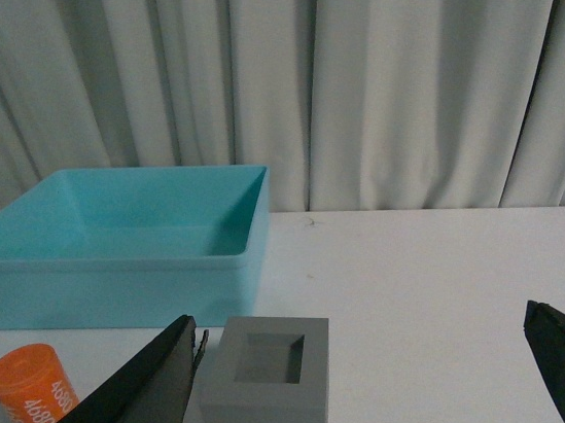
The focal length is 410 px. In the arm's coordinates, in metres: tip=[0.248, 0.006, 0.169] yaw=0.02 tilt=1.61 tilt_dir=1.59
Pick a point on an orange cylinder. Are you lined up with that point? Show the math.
Orange cylinder: pixel (28, 381)
Where the gripper would land if lowered vertically: below the image
Error right in the image ~ -0.226 m
Error up in the image ~ 0.138 m
Image right, in the arm's axes = (cos(yaw), sin(yaw)) = (cos(0.02), sin(0.02)) = (1.000, 0.020)
Image up, in the arm's axes = (-sin(yaw), cos(yaw)) = (-0.020, 1.000)
Move = error right * image right + error up * image up = -0.226 * (1.000, 0.020) + 0.138 * (-0.020, 1.000) = (-0.229, 0.133) m
Goal = tip + move = (0.248, 0.006) + (-0.229, 0.133) = (0.019, 0.139) m
Distance to move = sqrt((-0.229)**2 + 0.133**2) = 0.265 m
Lined up (within 0.02 m)? 0.265 >= 0.02, so no
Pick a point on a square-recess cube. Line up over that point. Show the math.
Square-recess cube: pixel (266, 390)
Where the gripper would land if lowered vertically: below the image
Error right in the image ~ -0.045 m
Error up in the image ~ 0.128 m
Image right, in the arm's axes = (cos(yaw), sin(yaw)) = (cos(0.02), sin(0.02)) = (1.000, 0.020)
Image up, in the arm's axes = (-sin(yaw), cos(yaw)) = (-0.020, 1.000)
Move = error right * image right + error up * image up = -0.045 * (1.000, 0.020) + 0.128 * (-0.020, 1.000) = (-0.048, 0.127) m
Goal = tip + move = (0.248, 0.006) + (-0.048, 0.127) = (0.200, 0.133) m
Distance to move = sqrt((-0.048)**2 + 0.127**2) = 0.136 m
Lined up already (within 0.02 m)? 0.136 >= 0.02, so no
